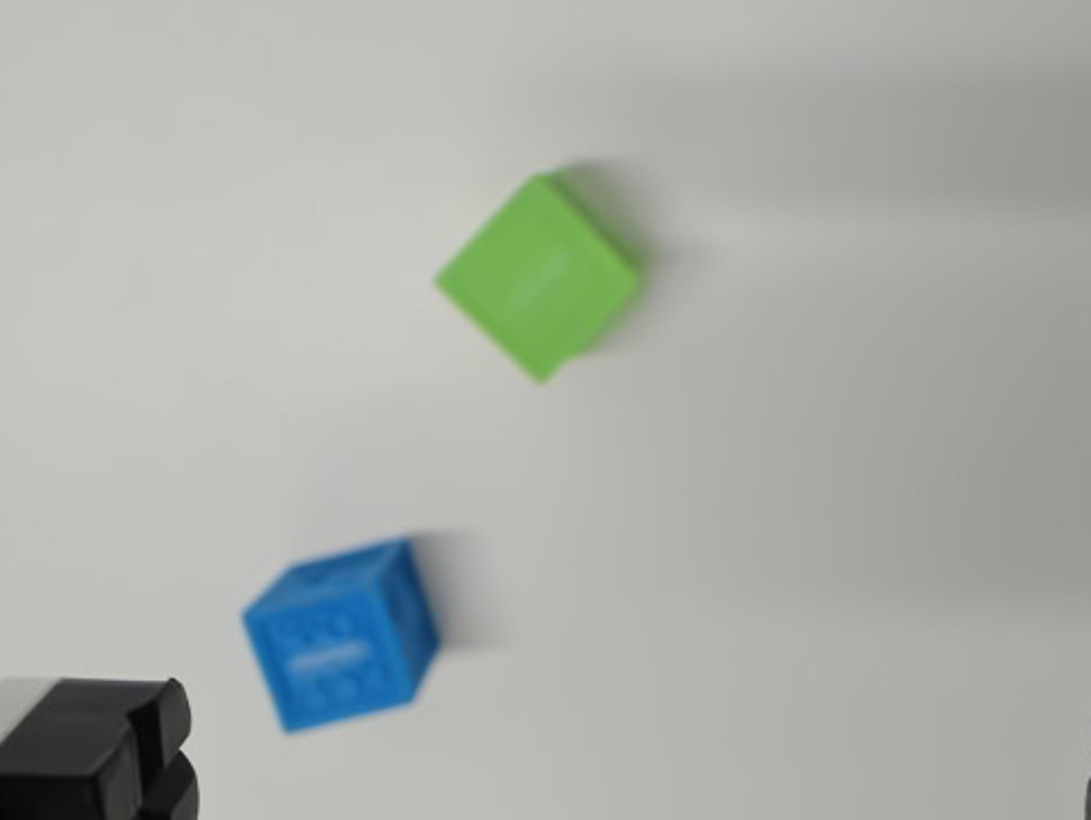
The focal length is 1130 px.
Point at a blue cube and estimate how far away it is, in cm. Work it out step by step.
Pixel: (344, 634)
Edges: (257, 659), (435, 612)
Apparent span = sqrt((435 - 257)**2 + (659 - 612)**2) = 184 px
Actual span ~ 7.4 cm
Distance = focal length * actual span / apparent span = 1130 * 7.4 / 184 = 45.4 cm
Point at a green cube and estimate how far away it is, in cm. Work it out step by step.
Pixel: (539, 272)
Edges: (491, 217), (605, 332)
Apparent span = sqrt((605 - 491)**2 + (332 - 217)**2) = 162 px
Actual span ~ 5.7 cm
Distance = focal length * actual span / apparent span = 1130 * 5.7 / 162 = 39.8 cm
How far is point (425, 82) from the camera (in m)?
0.445
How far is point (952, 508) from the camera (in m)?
0.476
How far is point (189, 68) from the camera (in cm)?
44.7
